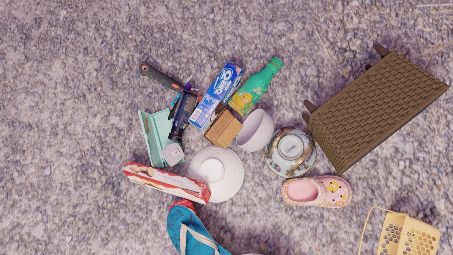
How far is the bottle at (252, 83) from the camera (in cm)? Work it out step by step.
Endpoints: (280, 59), (234, 110)
Real size ≈ 21.4 cm
Size in the image = √((280 - 234)² + (110 - 59)²) = 69 px
Focal length ≈ 320 px
Depth = focal length × real size / size in the image = 320 × 21.4 / 69 = 99.2 cm
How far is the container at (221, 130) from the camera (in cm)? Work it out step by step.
Endpoints: (234, 116), (212, 143)
Real size ≈ 10.8 cm
Size in the image = √((234 - 212)² + (143 - 116)²) = 35 px
Depth = focal length × real size / size in the image = 320 × 10.8 / 35 = 98.7 cm
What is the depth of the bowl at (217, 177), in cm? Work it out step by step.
Endpoints: (215, 145), (215, 202)
Real size ≈ 17.2 cm
Size in the image = 202 - 145 = 57 px
Depth = focal length × real size / size in the image = 320 × 17.2 / 57 = 96.6 cm
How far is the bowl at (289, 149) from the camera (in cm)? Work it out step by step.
Endpoints: (263, 152), (316, 152)
Real size ≈ 15.5 cm
Size in the image = 316 - 263 = 53 px
Depth = focal length × real size / size in the image = 320 × 15.5 / 53 = 93.6 cm
